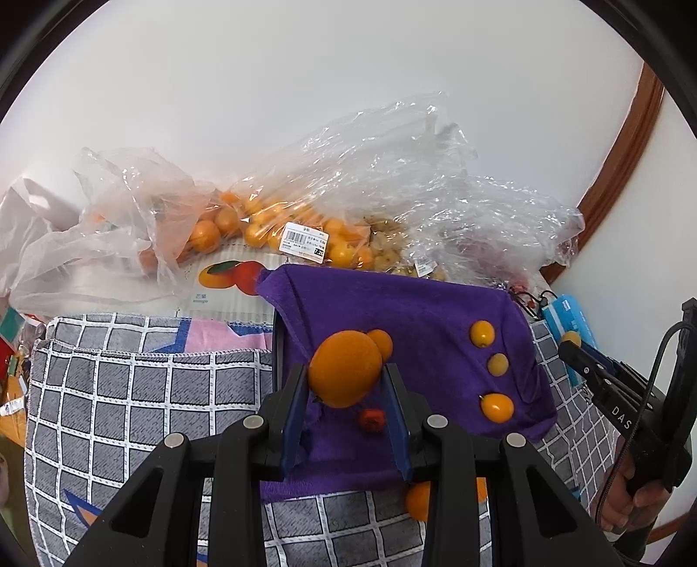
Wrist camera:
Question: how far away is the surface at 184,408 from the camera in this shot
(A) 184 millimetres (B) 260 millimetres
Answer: A

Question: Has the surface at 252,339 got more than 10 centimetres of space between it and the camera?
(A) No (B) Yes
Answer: B

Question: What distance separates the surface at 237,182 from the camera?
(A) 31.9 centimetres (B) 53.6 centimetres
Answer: A

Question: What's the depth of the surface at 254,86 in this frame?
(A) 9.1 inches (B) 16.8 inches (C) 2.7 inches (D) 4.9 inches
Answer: A

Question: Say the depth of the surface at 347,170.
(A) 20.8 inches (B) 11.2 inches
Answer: B

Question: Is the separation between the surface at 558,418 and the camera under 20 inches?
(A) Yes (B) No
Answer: A

